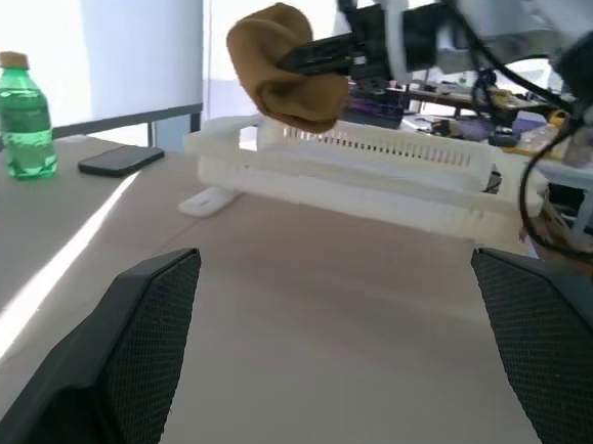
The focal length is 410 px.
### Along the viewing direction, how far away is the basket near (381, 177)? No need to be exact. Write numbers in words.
three hundred fifty millimetres

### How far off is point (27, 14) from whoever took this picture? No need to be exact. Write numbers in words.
seven hundred sixty-two millimetres

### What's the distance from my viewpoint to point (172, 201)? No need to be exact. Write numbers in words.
five hundred twenty millimetres

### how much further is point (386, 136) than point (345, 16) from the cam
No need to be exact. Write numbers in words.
two hundred forty-five millimetres

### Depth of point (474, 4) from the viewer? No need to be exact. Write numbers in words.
two hundred eighty millimetres

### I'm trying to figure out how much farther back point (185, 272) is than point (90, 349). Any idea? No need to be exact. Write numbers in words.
thirty-two millimetres

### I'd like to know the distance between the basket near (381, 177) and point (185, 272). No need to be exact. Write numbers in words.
two hundred seventy-nine millimetres

